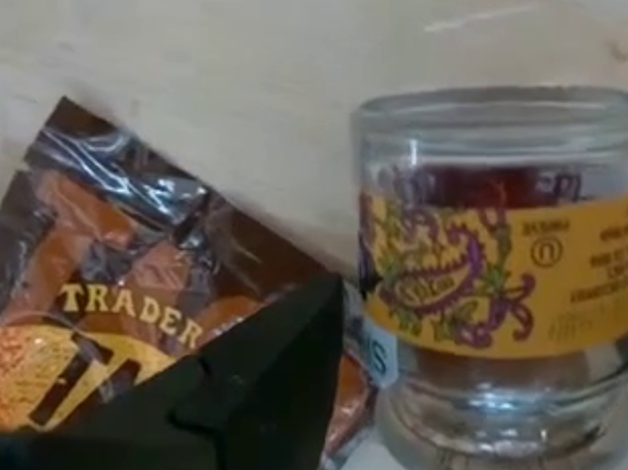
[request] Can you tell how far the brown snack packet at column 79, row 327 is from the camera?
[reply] around 5.2 inches
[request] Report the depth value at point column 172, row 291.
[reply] around 5.0 inches
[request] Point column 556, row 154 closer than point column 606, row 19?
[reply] yes
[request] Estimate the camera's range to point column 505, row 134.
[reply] around 3.1 inches
